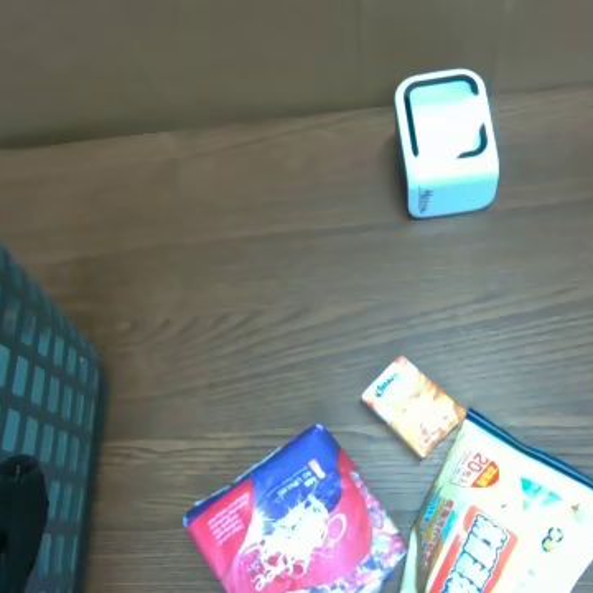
| the small orange packet seen at (414,404) measured width (cm) | 7 |
| camera-to-small orange packet seen at (414,404) distance (cm) | 46 |
| the red packet seen at (298,527) distance to camera (cm) | 40 |
